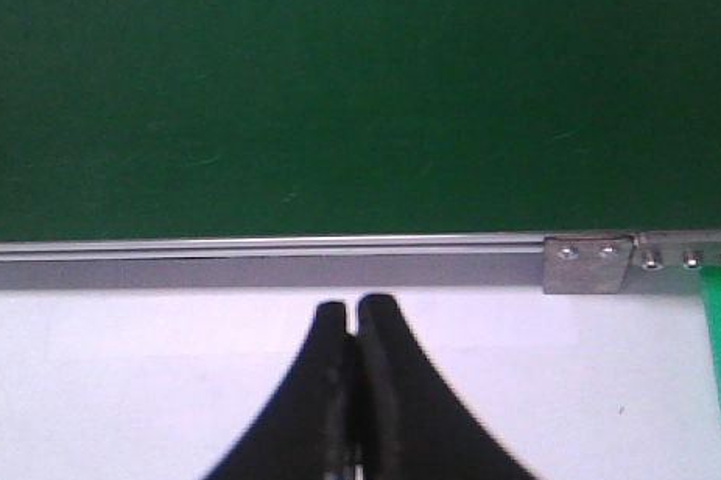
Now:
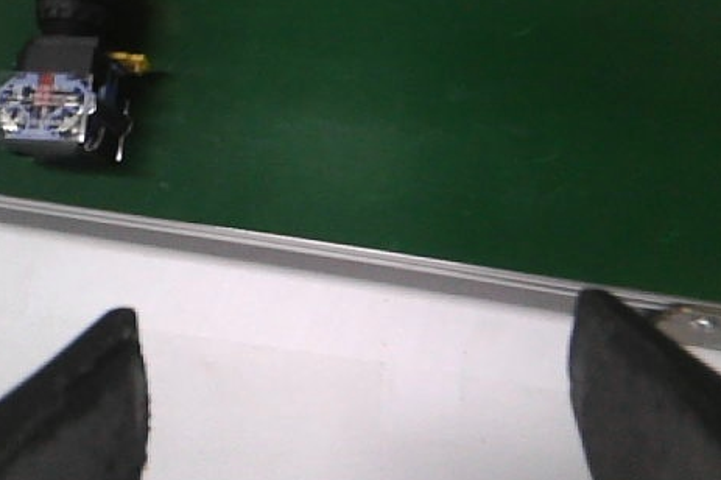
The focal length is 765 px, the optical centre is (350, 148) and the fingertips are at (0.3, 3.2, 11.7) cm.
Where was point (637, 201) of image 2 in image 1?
[506, 169]
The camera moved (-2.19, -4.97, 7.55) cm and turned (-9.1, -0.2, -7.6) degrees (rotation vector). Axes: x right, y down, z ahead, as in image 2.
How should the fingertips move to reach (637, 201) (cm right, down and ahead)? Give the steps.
Match in image 1: (506, 169)
Lens distortion: small
Corrected for the turn = (506, 169) rotated by (9.1, 0.2, 7.6) degrees = (514, 68)
Parallax in y = 68 - 201 = -133 px
Pixels from centre = 68 - 148 = -80 px
Depth = (focal length * move down - pixels from centre * move ahead) / parallax = (765 * (-4.97) - (-80) * 7.55) / (-133) = (-3802.05 - (-604)) / (-133) = -3198.05 / (-133) = 24.0 cm
Right of the camera = (x - centre x) * depth / focal length = (637 - 350) * 24.0 / 765 = 9.0 cm
Down from the camera = (y - centre y) * depth / focal length = (201 - 148) * 24.0 / 765 = 1.7 cm
From the fingertips = (right, down, depth) - fingertips = (9.0, 1.7, 24.0) - (0.3, 3.2, 11.7) = (8.7, -1.5, 12.3) cm
Would the fingertips close on that exact spot? no
